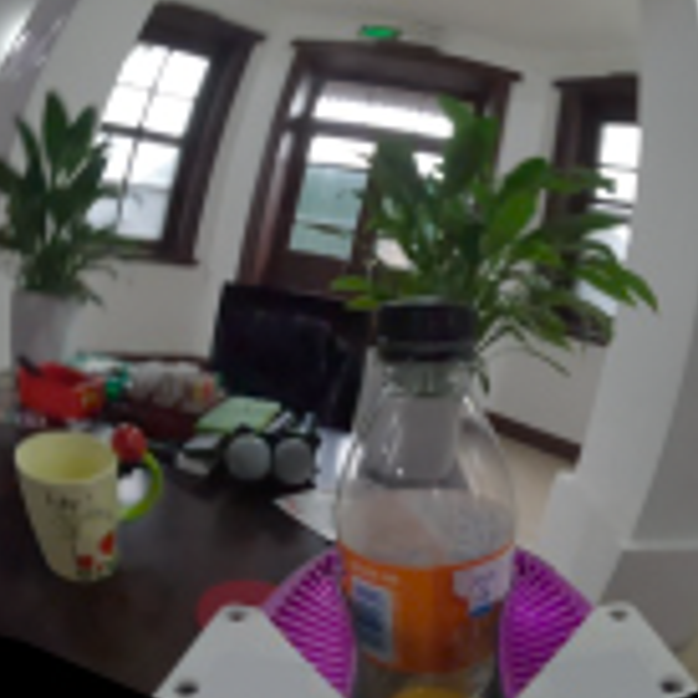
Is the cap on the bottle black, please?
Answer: Yes, it's black.
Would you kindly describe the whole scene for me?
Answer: A gripper with purple ribbed fingers holds a clear plastic bottle with an orange label in a white-walled room. Behind it is a dark table with a mug and assorted small items on it, along with a dark chair. Leafy green plants and dark-framed windows and a door are in the background.
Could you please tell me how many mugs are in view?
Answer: There is one mug in view.
From where the camera sits, does the yellow-green mug at pixel column 78, row 501 lie nearer than the point at column 89, row 466? Return JSON.
Answer: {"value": true}
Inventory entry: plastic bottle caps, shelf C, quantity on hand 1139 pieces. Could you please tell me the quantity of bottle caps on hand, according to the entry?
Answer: The entry lists 1139 pieces on hand.
